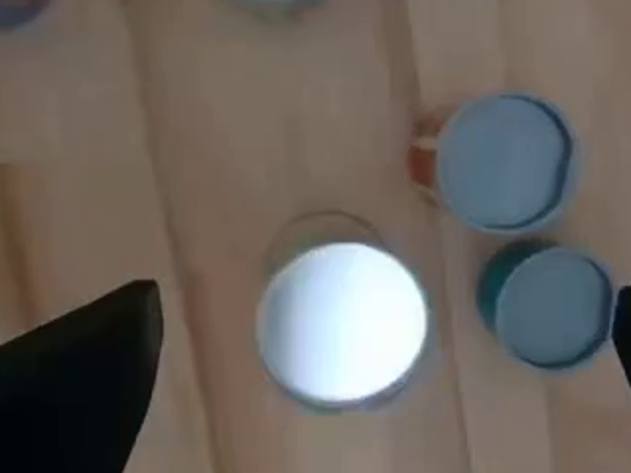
Which is nearer to us in this shot, pixel (432, 446) or pixel (564, 198)?
pixel (564, 198)
Pixel (2, 144) is how far from the camera?
32.1 cm
What depth would a depth sensor at the camera report for pixel (493, 470)?
36.2 cm
What margin of depth does pixel (543, 363) have over pixel (52, 369)?
25.1 cm
How far do you reckon pixel (52, 369) is from pixel (294, 138)?
26.2 cm
Distance of pixel (2, 144) relative to pixel (432, 446)?
27.7 cm
Give me the range from the camera to pixel (294, 138).
32.8 cm
Find the distance between pixel (564, 198) and pixel (543, 363).
9.3 cm
